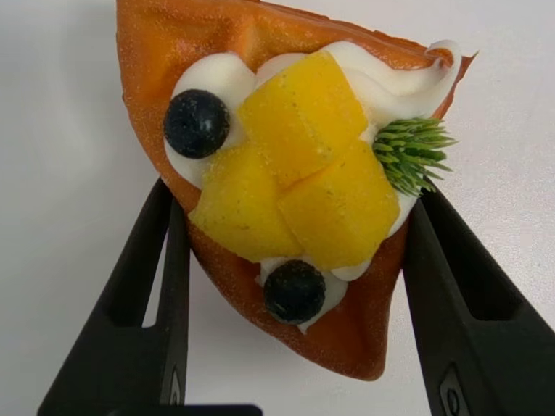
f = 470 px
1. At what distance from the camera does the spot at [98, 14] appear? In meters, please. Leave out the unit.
0.153
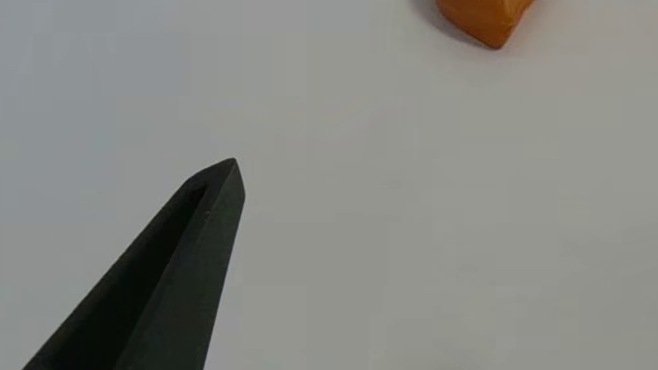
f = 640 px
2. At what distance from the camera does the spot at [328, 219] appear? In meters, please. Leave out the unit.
0.291
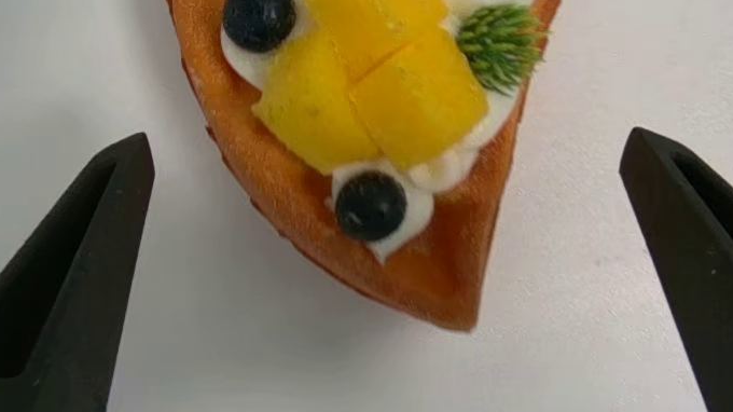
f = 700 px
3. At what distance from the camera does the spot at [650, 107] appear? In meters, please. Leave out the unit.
0.172
